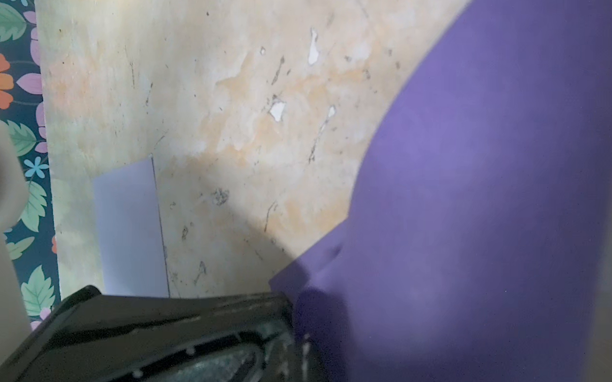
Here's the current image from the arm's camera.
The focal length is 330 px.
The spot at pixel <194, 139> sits 6.2 in from the camera.
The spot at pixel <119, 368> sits 3.5 in from the camera.
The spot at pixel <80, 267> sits 14.1 in from the camera.
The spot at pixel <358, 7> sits 3.5 in from the camera.
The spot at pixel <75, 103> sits 12.2 in from the camera.
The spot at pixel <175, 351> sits 3.7 in from the camera.
